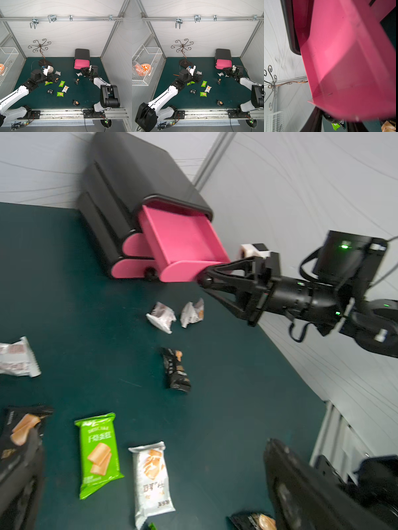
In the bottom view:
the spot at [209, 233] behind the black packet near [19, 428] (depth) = 24.1 centimeters.
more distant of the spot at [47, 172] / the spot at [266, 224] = The spot at [266, 224].
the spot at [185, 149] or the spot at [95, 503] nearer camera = The spot at [95, 503].
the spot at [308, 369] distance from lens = 71.1 centimeters.
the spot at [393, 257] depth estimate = 55.9 centimeters.
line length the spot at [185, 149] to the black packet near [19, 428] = 69.7 centimeters.
